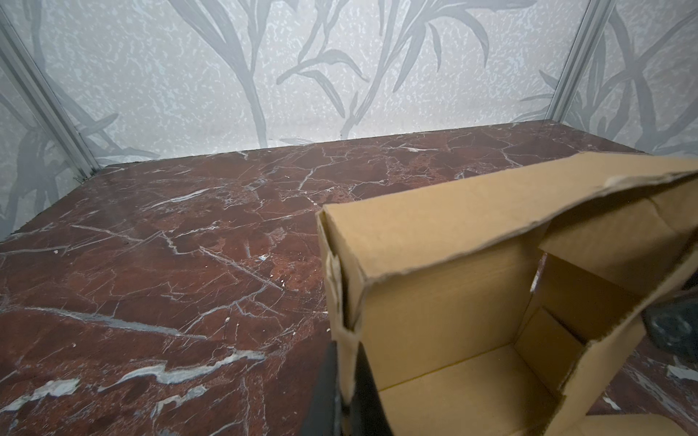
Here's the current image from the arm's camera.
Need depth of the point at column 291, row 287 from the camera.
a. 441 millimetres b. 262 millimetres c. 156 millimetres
b.
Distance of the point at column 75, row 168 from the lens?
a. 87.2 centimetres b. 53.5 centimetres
b.
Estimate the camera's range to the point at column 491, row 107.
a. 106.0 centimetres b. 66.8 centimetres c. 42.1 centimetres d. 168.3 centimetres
b.
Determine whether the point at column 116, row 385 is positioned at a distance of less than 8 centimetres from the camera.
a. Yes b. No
b.
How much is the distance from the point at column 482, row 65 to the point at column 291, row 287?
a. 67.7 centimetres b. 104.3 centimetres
a.
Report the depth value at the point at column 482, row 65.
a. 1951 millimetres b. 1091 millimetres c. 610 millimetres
c.
